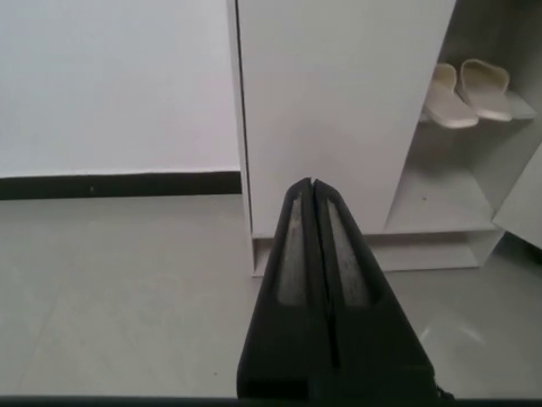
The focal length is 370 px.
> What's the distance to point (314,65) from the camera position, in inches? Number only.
17.8
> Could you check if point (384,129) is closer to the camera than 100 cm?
yes
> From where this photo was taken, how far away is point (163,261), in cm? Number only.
82.3
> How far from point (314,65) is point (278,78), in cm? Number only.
4.7
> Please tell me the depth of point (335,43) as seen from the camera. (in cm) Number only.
43.7
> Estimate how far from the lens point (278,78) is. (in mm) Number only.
463
